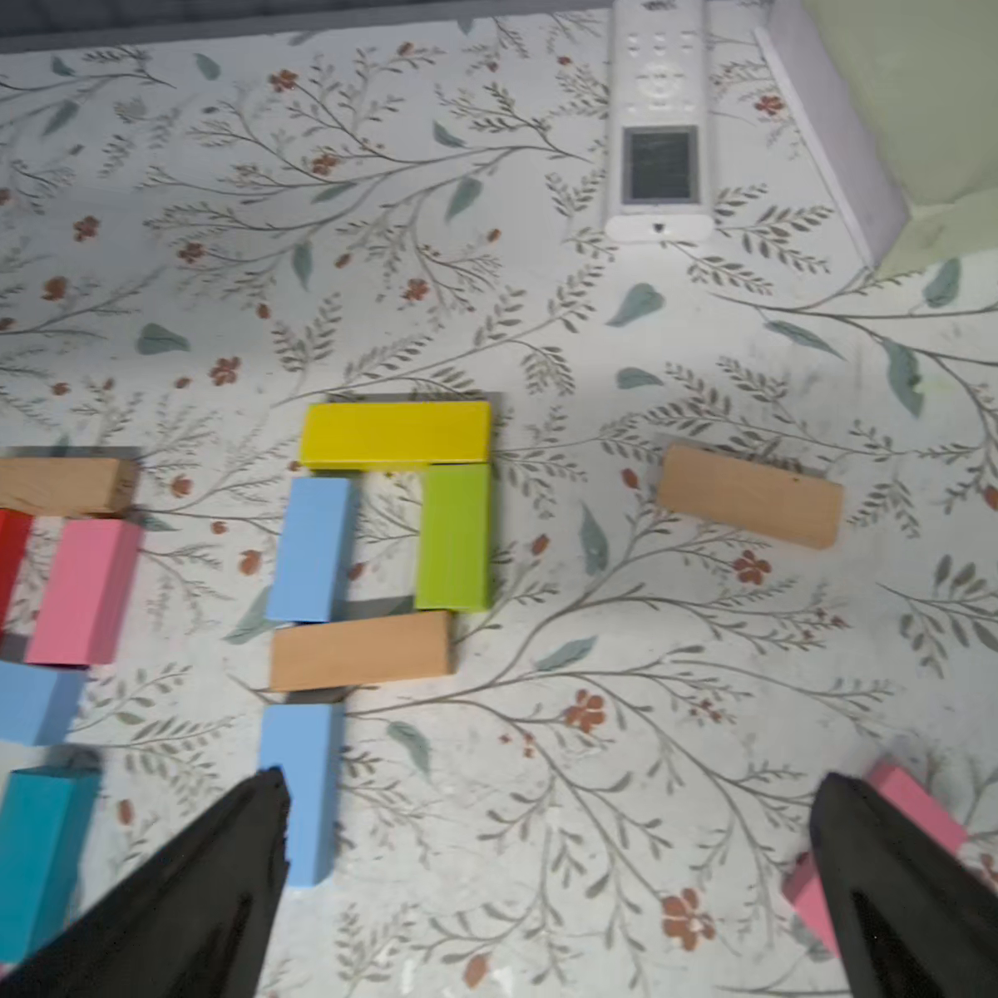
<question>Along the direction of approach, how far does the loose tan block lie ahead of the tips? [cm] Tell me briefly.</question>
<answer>15.0 centimetres or so.</answer>
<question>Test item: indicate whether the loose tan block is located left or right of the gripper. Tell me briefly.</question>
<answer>From what I can see, right.</answer>
